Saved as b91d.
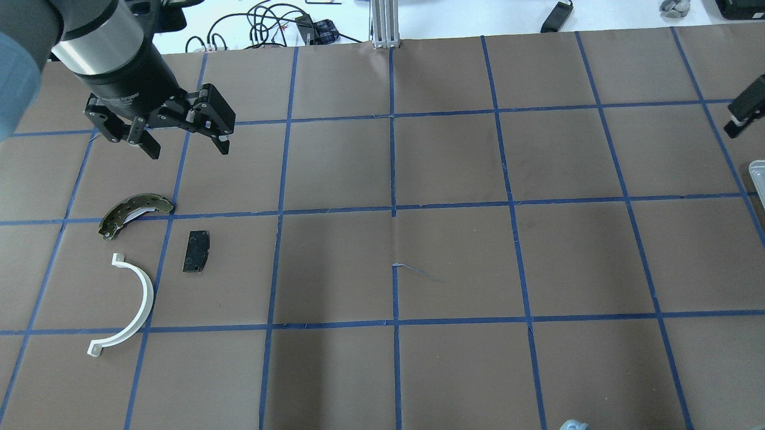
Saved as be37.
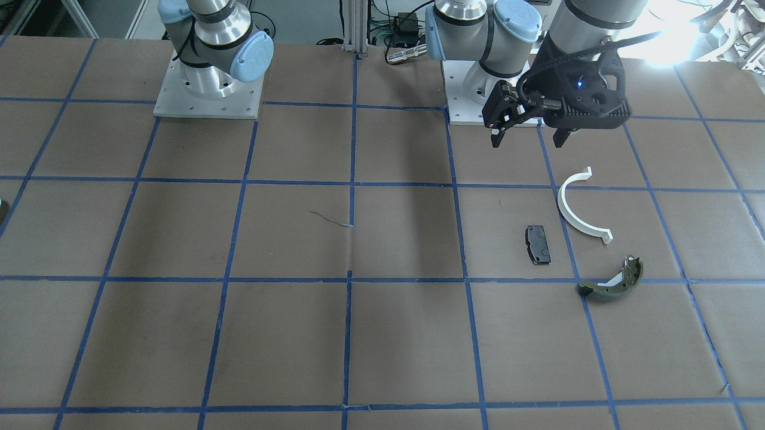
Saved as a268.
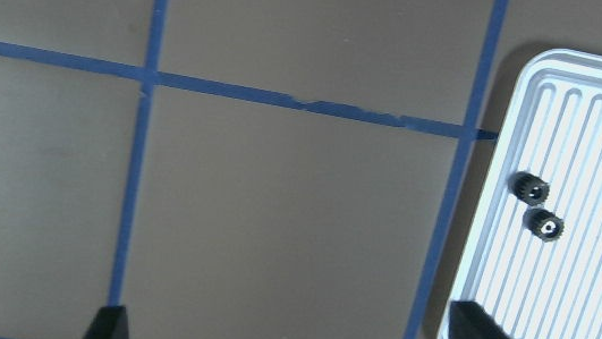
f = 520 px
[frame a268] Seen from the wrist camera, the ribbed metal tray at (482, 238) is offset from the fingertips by 0.170 m right.
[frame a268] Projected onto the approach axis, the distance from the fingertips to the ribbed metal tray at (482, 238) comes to 0.241 m.
